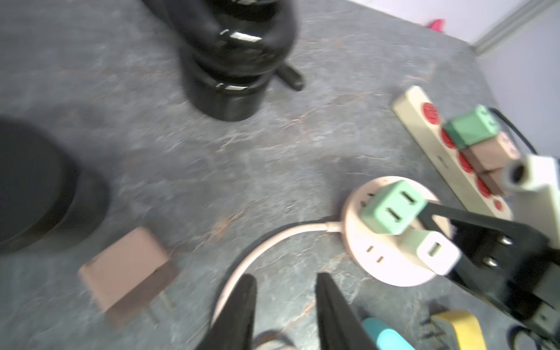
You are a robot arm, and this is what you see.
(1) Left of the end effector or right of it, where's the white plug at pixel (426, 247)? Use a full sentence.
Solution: Compared with the jaws, the white plug at pixel (426, 247) is off to the right.
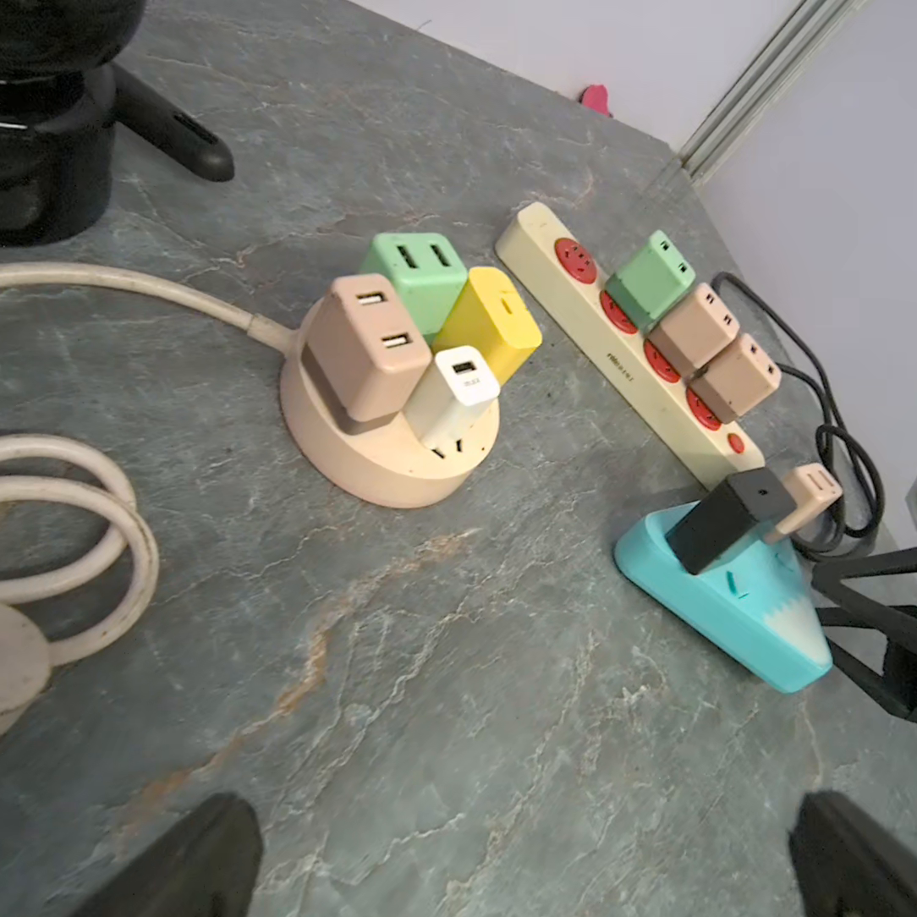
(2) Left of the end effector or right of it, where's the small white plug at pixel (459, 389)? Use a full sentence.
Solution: Compared with the jaws, the small white plug at pixel (459, 389) is off to the left.
